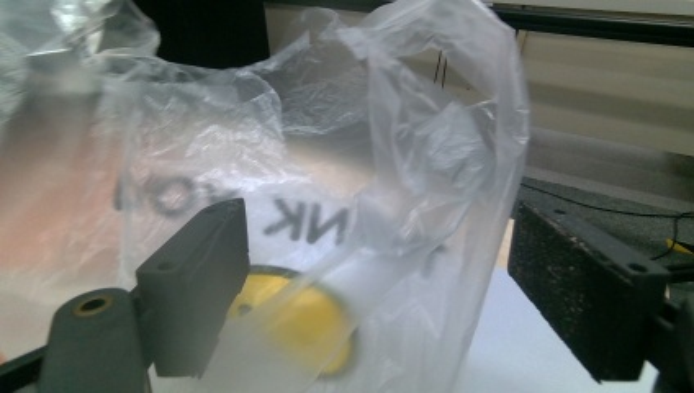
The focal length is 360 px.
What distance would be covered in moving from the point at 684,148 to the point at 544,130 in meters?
0.426

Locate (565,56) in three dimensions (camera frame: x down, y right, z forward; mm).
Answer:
(-470, 738, 1190)

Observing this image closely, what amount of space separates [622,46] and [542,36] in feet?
0.759

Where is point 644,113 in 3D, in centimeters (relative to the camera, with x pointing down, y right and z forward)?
(-27.6, 99.7, 118.2)

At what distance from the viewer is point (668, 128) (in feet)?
3.854

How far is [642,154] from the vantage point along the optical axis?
4.956 feet

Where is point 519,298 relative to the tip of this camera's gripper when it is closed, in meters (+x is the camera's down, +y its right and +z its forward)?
(0.093, 0.159, 0.230)

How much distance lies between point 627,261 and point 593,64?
1411mm

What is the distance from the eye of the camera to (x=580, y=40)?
1.143 meters

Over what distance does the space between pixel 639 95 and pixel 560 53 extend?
0.284m

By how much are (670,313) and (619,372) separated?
1.5cm

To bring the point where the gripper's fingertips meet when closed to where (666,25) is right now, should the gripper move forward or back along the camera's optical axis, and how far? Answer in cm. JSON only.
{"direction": "forward", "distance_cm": 62.6}

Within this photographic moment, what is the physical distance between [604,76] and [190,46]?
1449mm

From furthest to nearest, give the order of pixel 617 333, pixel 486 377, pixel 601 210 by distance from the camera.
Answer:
pixel 601 210 → pixel 486 377 → pixel 617 333

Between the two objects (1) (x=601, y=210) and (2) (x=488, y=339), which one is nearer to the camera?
(2) (x=488, y=339)

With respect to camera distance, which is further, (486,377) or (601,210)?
(601,210)

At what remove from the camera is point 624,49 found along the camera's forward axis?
1105 mm

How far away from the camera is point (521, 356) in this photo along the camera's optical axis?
0.992 feet

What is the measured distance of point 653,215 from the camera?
4.363 feet

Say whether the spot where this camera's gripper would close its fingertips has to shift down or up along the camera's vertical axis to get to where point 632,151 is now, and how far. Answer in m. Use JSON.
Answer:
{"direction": "up", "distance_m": 0.200}

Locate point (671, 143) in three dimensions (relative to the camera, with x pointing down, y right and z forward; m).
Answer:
(-0.179, 1.102, 1.196)

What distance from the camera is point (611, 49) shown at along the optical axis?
1.121 metres

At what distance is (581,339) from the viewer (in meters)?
0.075

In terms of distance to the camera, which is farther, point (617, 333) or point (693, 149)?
point (693, 149)

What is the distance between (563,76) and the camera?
48.24 inches

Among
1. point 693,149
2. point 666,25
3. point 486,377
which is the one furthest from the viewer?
point 693,149

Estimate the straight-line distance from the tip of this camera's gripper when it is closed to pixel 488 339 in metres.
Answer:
0.263
